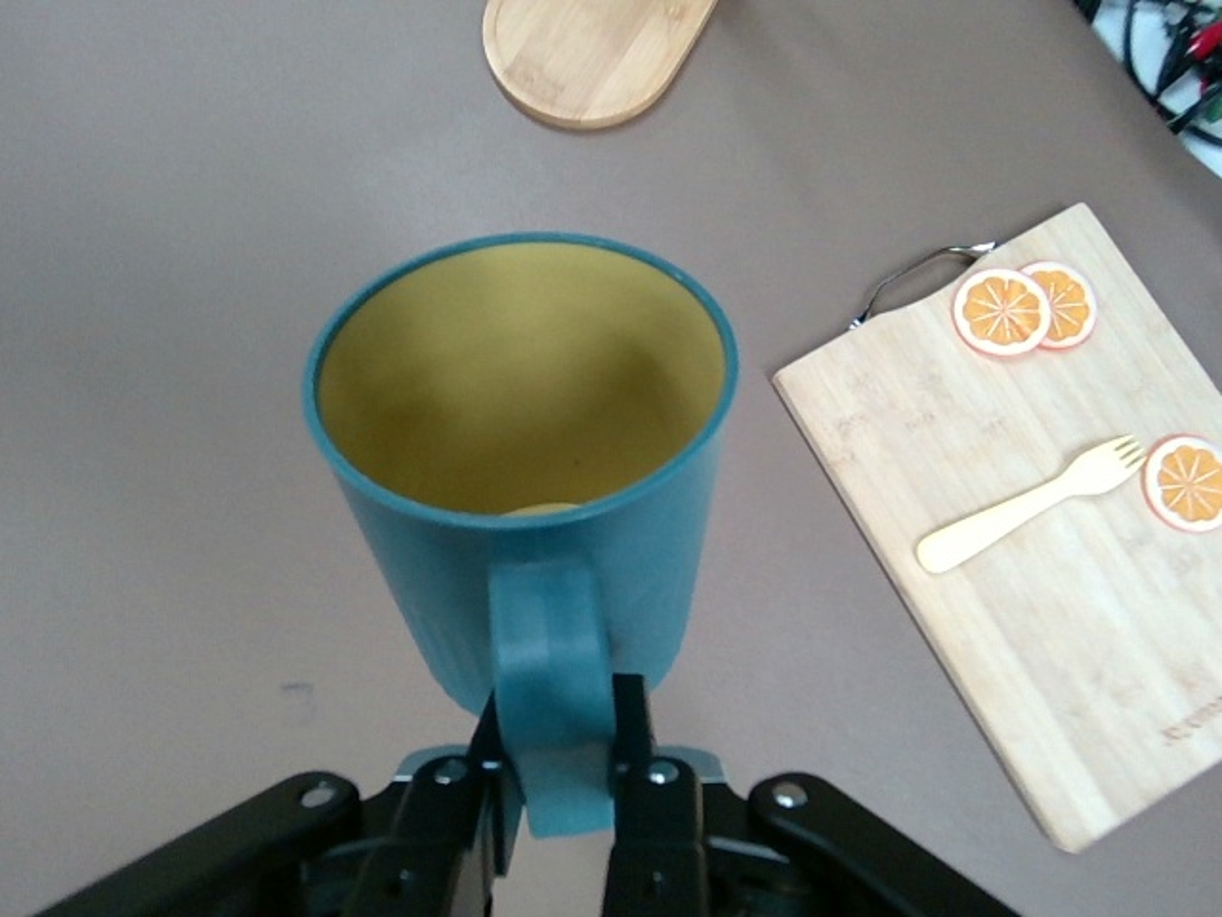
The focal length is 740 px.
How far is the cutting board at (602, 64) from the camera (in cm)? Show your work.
Real size: about 12.8 cm
Edges: (491, 64), (680, 64)
Apparent size = 680 - 491 = 189 px
Depth = focal length * real size / apparent size = 740 * 12.8 / 189 = 50.1 cm
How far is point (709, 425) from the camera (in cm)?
13.7
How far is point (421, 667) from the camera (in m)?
0.452
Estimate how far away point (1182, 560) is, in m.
0.450
